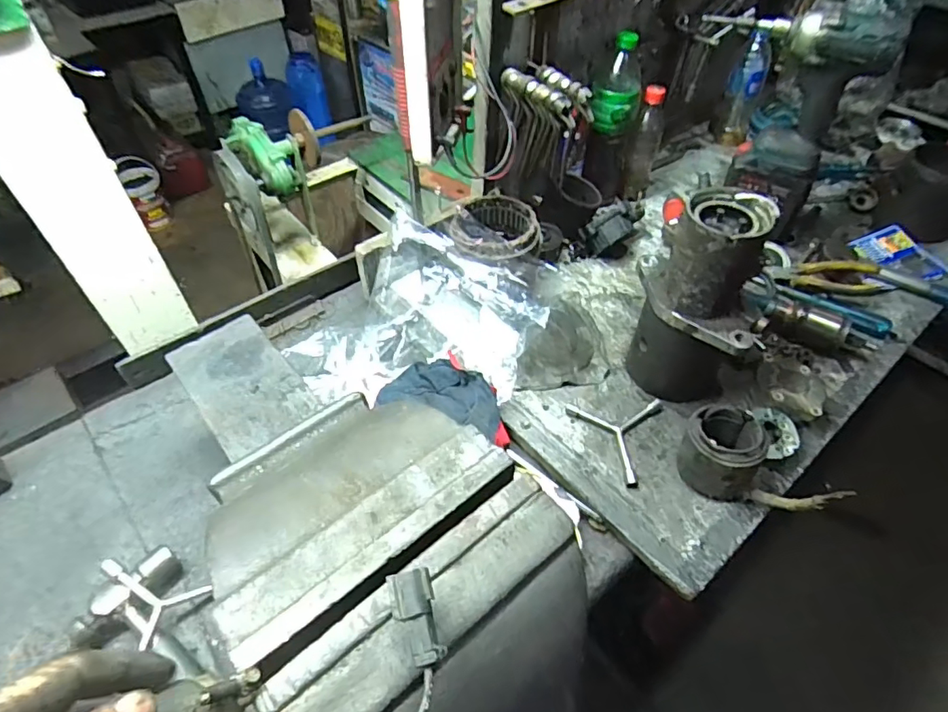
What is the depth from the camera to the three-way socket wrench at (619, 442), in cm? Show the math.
Opposite edges: (564, 407), (663, 407)
Actual size across the view ≈ 12.1 cm
Apparent size = 663 − 564 = 99 px
Focal length ≈ 540 px
Distance = focal length × actual size / apparent size = 540 × 12.1 / 99 = 66.0 cm
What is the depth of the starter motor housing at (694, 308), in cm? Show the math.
Opposite edges: (717, 187), (684, 402)
Actual size across the view ≈ 25.3 cm
Apparent size = √((717 − 684)² + (402 − 187)²) = 218 px
Distance = focal length × actual size / apparent size = 540 × 25.3 / 218 = 62.7 cm
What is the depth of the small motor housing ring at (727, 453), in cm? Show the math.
Opposite edges: (722, 405), (722, 501)
Actual size across the view ≈ 10.7 cm
Apparent size = 501 − 405 = 96 px
Distance = focal length × actual size / apparent size = 540 × 10.7 / 96 = 60.2 cm
